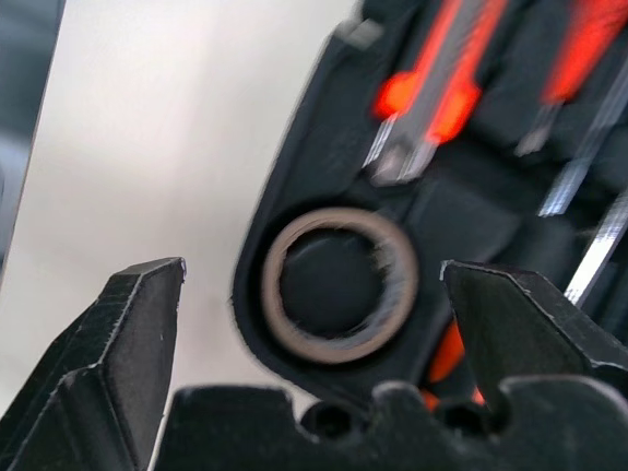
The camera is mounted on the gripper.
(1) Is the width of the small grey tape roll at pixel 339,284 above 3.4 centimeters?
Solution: yes
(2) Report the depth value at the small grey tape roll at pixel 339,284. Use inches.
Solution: 5.1
